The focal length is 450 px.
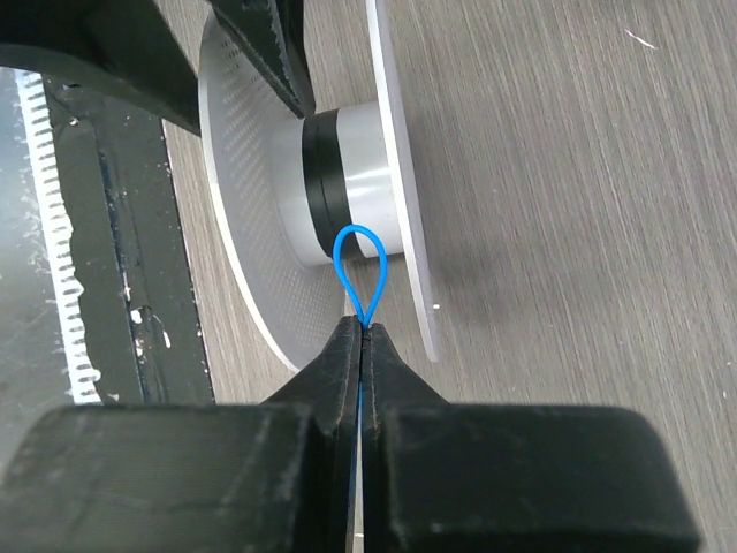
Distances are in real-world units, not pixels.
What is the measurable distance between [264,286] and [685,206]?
299 millimetres

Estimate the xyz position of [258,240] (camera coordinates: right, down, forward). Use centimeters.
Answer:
(-4.6, -1.5, 18.4)

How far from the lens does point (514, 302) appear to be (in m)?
0.330

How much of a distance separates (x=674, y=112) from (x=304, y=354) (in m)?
0.307

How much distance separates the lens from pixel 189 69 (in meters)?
0.193

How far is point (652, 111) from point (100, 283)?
45.2cm

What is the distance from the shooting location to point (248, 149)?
18.6 centimetres

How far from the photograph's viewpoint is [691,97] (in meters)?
0.313

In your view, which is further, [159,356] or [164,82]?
[159,356]

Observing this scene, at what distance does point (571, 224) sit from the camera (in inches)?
12.78

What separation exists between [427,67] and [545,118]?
96 millimetres

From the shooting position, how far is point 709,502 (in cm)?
30.8

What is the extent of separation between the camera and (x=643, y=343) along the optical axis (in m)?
0.316

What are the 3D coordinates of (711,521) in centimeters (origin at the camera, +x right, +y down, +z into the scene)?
(23.4, 16.9, 30.8)

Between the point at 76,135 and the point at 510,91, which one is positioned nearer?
the point at 510,91

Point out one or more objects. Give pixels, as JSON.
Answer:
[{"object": "blue cable", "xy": [359, 230]}]

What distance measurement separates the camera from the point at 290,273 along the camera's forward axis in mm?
210

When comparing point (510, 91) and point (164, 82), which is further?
point (510, 91)
